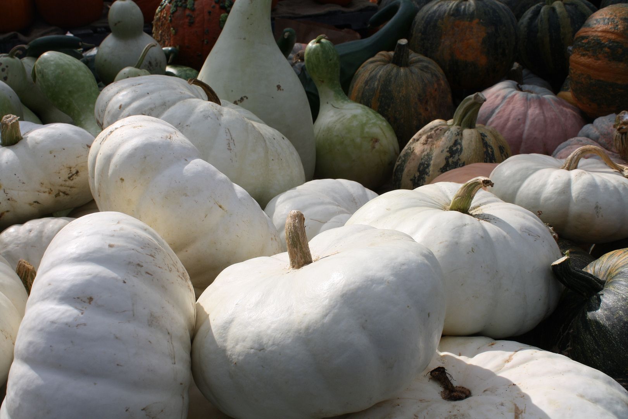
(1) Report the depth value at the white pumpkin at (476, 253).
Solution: About 99.0 cm.
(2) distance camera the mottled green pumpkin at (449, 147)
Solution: About 146.9 cm.
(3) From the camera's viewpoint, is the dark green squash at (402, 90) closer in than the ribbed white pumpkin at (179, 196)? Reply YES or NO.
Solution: NO.
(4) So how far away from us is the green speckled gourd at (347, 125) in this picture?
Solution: About 155.3 cm.
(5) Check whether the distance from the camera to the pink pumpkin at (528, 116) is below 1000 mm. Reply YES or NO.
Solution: NO.
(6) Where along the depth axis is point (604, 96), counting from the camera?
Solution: About 163.3 cm.
